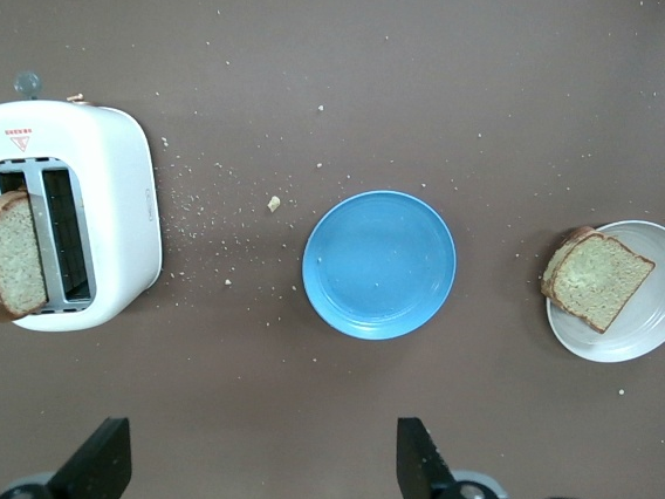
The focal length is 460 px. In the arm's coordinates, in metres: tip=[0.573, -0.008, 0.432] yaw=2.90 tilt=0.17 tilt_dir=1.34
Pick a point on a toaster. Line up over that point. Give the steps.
Toaster: at (77, 154)
Going straight down, the gripper lands at: (285, 217)
Error right in the picture ≈ -0.184 m
Error up in the picture ≈ 0.091 m
Picture right, in the arm's axes = (cos(yaw), sin(yaw)) = (cos(2.90), sin(2.90)) = (-0.971, 0.239)
Picture up, in the arm's axes = (-sin(yaw), cos(yaw)) = (-0.239, -0.971)
Move = error right × picture right + error up × picture up = -0.184 × (-0.971, 0.239) + 0.091 × (-0.239, -0.971) = (0.157, -0.132) m
Target = tip + move = (0.573, -0.008) + (0.157, -0.132) = (0.730, -0.140) m
Distance to move = √(0.157² + (-0.132)²) = 0.205 m
Lined up already (within 0.02 m)? 0.205 ≥ 0.02, so no
